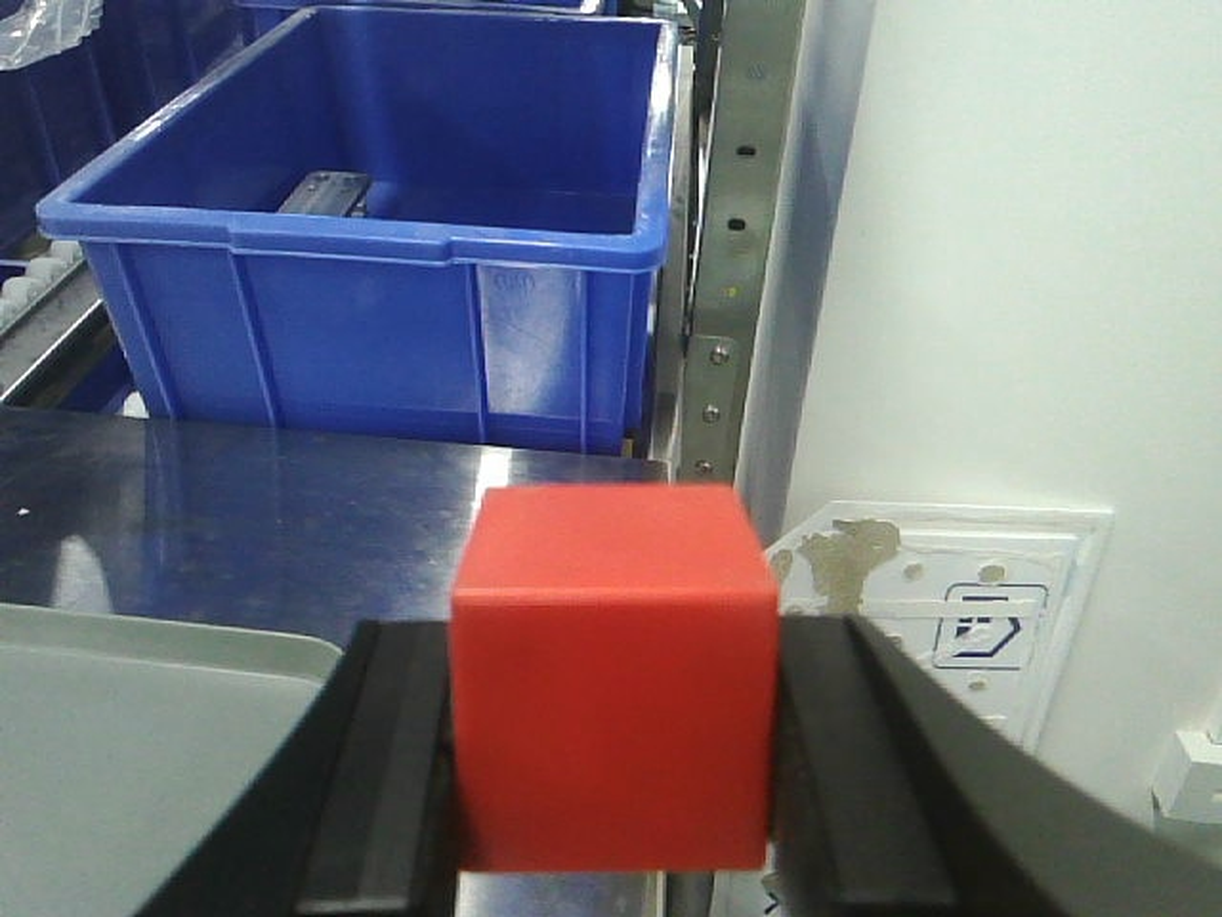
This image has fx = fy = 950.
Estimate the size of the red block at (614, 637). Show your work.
Real span ≈ 4.3 cm
Edge pixels: (614, 486), (614, 870)
Span in the image = 870 - 486 = 384 px
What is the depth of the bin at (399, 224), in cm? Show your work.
Real span ≈ 34.2 cm
Edge pixels: (41, 207), (664, 238)
Span in the image = √((664 - 41)² + (238 - 207)²) = 624 px
Depth = focal length × real span / span in the image = 950 × 34.2 / 624 = 52.1 cm
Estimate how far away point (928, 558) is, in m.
0.850
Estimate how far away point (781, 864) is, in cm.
9.9
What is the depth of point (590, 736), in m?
0.095
